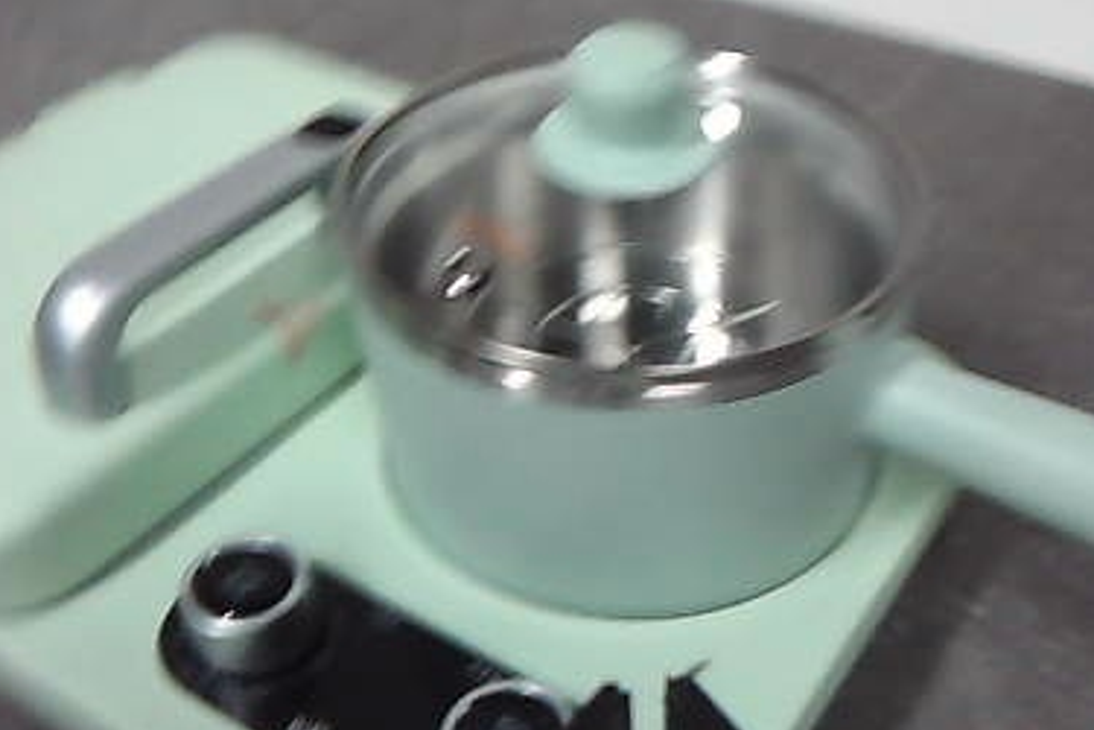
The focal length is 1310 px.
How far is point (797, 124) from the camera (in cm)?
38.8
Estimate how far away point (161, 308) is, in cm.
39.1
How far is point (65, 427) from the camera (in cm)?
36.6
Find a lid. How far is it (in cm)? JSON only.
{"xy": [523, 223], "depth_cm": 40.4}
